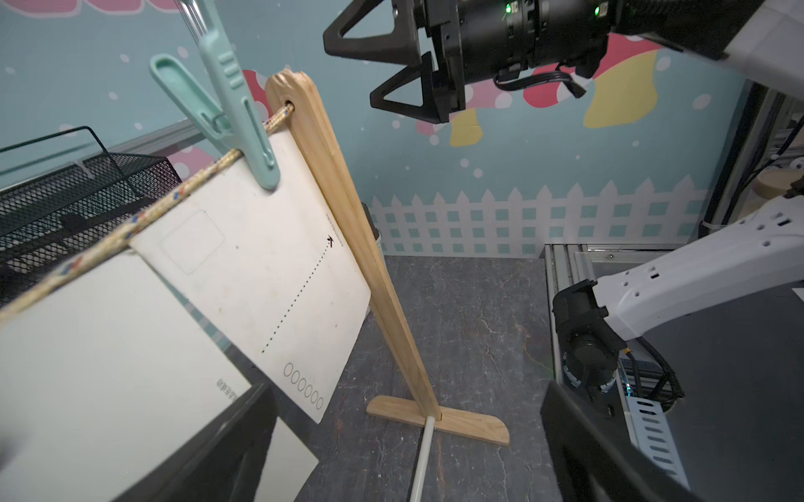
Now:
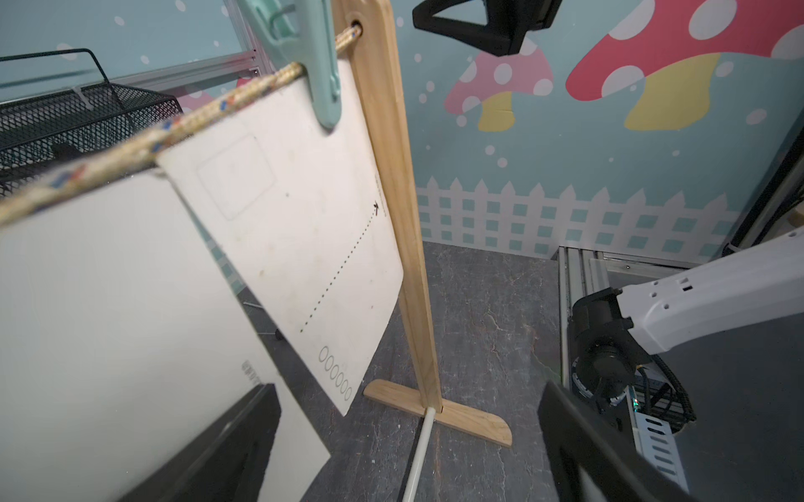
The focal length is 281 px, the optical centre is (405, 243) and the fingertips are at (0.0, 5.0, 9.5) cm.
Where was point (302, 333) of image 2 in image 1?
[264, 353]
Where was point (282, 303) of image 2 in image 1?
[242, 331]
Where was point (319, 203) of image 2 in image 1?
[268, 247]
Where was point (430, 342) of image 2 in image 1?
[412, 351]
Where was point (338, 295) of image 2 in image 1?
[298, 319]
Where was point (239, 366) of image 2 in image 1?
[214, 383]
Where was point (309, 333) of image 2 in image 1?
[271, 353]
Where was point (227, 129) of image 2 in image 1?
[180, 211]
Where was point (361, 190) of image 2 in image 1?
[311, 230]
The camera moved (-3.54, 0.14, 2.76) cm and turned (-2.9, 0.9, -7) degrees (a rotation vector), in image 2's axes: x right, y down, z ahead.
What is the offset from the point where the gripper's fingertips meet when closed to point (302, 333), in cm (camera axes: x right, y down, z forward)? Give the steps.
In image 1: (264, 353)
Lens distortion: small
Without the rotation = (264, 353) rotated by (2.9, -0.9, 7) degrees = (249, 320)
Parallax in x = 249 - 302 = -53 px
Pixels from centre = 249 - 405 = -156 px
Depth = (focal length * move right - pixels from centre * move ahead) / parallax = (281 * (-3.54) - (-156) * 2.76) / (-53) = (-994.74 - (-430.56)) / (-53) = -564.18 / (-53) = 10.6 cm
Right of the camera ~ -3.9 cm
Down from the camera ~ 3.2 cm
Offset = (right, down, depth) - fingertips = (-3.9, 3.2, 10.6) - (0.0, 5.0, 9.5) = (-3.9, -1.8, 1.1) cm
Would the fingertips close on that exact spot? no
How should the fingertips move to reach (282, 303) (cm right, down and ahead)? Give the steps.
In image 1: (242, 331)
Lens distortion: small
Without the rotation = (242, 331) rotated by (2.9, -0.9, 7) degrees = (230, 296)
Parallax in x = 230 - 282 = -52 px
Pixels from centre = 230 - 405 = -175 px
Depth = (focal length * move right - pixels from centre * move ahead) / parallax = (281 * (-3.54) - (-175) * 2.76) / (-52) = (-994.74 - (-483)) / (-52) = -511.74 / (-52) = 9.8 cm
Right of the camera = (x - centre x) * depth / focal length = (282 - 405) * 9.8 / 281 = -4.3 cm
Down from the camera = (y - centre y) * depth / focal length = (303 - 243) * 9.8 / 281 = 2.1 cm
Offset = (right, down, depth) - fingertips = (-4.3, 2.1, 9.8) - (0.0, 5.0, 9.5) = (-4.3, -2.9, 0.3) cm
Would the fingertips close on that exact spot? no
